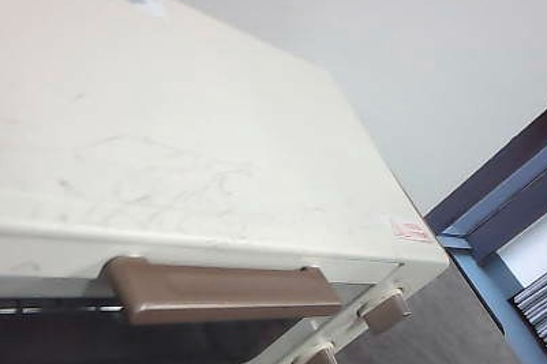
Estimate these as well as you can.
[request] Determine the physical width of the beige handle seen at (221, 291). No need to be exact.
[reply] Around 1 in.
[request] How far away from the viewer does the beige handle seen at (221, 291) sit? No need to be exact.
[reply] Around 11 in.
